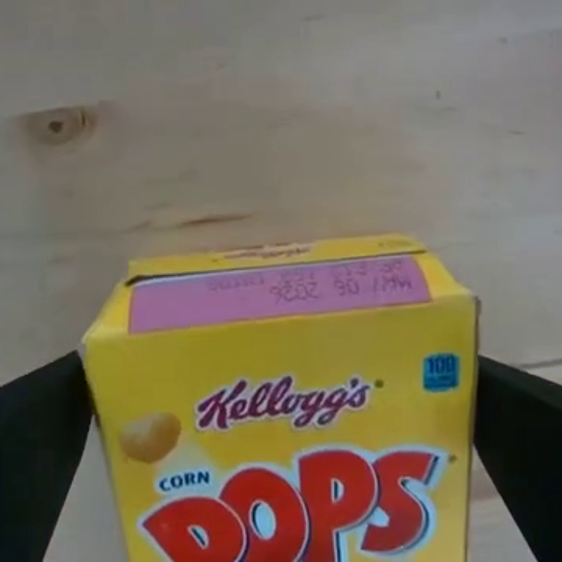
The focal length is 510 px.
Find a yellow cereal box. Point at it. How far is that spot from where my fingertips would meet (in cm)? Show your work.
Where the fingertips would meet: pixel (279, 374), depth ≈ 11.0 cm
Yellow cereal box: pixel (281, 366), depth ≈ 9.5 cm
Ahead = object depth - fingertip depth = 9.5 - 11.0 = -1.5 cm
Right of the fingertips ≈ -0.1 cm
Down from the fingertips ≈ -0.4 cm
Distance = sqrt(ahead^2 + right^2 + down^2) = sqrt((-1.5)^2 + (-0.1)^2 + (-0.4)^2) = 1.6 cm
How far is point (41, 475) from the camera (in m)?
0.08
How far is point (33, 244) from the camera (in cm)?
12.7
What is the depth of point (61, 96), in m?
0.12
